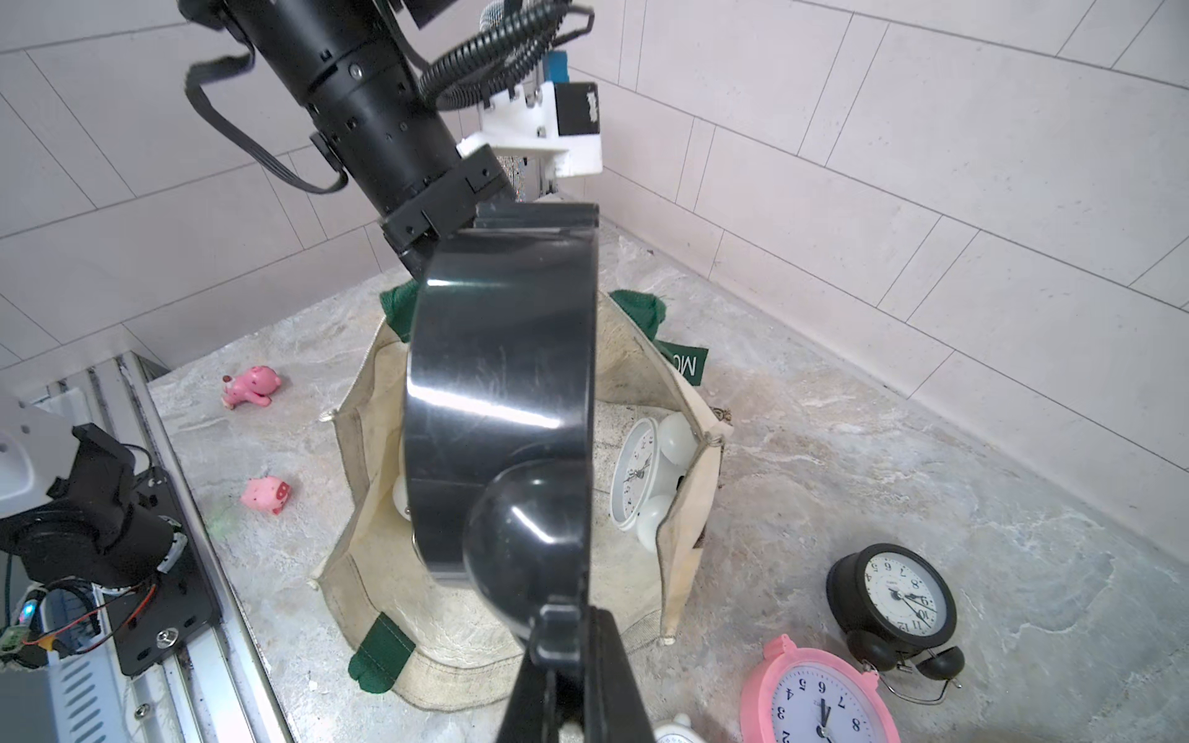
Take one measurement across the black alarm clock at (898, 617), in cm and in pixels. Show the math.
Physical size ~ 9.7 cm
Edges: (847, 642), (951, 593)
Size in pixels = sqrt((951 - 847)**2 + (642 - 593)**2) = 115 px
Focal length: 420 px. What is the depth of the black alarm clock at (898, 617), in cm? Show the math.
Distance from the camera = focal length * physical size / size in pixels = 420 * 9.7 / 115 = 35.4 cm
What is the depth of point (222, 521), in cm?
43.3
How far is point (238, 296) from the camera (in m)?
0.625
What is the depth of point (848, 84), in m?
0.466
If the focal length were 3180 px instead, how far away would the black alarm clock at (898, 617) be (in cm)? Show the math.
Distance from the camera = focal length * physical size / size in pixels = 3180 * 9.7 / 115 = 268.2 cm
